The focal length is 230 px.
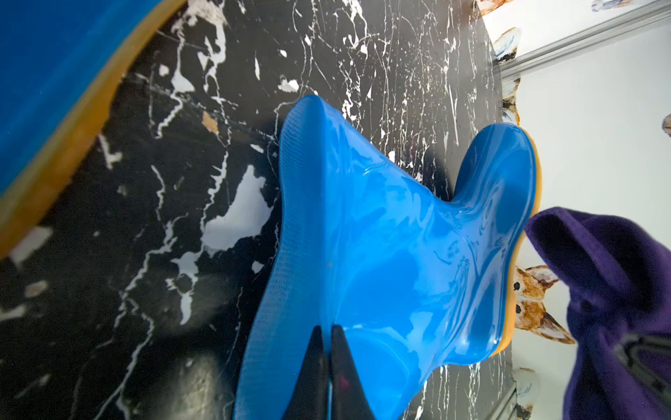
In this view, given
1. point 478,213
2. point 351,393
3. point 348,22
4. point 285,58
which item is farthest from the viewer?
point 478,213

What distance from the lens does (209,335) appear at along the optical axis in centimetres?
9.9

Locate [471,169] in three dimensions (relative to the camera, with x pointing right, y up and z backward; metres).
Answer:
(0.164, 0.038, -0.267)

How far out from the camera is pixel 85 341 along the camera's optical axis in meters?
0.074

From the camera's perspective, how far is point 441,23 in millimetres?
319

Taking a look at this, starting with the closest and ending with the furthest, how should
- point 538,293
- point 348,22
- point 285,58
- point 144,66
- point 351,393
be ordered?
point 351,393, point 144,66, point 285,58, point 348,22, point 538,293

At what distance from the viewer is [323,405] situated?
0.063m

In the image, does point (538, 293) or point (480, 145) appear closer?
point (480, 145)

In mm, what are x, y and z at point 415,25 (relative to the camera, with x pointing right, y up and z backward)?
(99, 189, -263)

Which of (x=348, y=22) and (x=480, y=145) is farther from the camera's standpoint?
(x=480, y=145)

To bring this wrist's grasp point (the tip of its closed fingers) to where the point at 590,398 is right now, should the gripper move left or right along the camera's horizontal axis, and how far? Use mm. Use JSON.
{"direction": "right", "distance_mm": 163}

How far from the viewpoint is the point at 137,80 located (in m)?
0.087

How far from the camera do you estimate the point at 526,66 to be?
60.9 cm

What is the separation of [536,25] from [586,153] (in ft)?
0.972

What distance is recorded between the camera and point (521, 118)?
61.1 centimetres

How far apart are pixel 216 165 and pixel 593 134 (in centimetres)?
76.1

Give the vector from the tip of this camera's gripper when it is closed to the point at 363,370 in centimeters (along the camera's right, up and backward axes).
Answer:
(2.3, -4.9, -5.6)

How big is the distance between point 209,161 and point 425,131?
0.234m

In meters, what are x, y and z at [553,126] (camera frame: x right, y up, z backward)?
(0.541, 0.178, -0.562)

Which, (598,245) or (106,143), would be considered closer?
(106,143)

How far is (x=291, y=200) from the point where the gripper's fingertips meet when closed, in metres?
0.060

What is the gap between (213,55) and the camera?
0.351 feet

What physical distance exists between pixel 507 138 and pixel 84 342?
1.111ft

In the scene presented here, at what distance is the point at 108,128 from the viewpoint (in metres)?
0.081

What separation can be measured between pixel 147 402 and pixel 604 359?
0.243 m

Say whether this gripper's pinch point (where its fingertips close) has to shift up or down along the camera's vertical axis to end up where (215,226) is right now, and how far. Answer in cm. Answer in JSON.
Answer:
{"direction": "up", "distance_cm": 4.2}

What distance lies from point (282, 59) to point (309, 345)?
135 mm
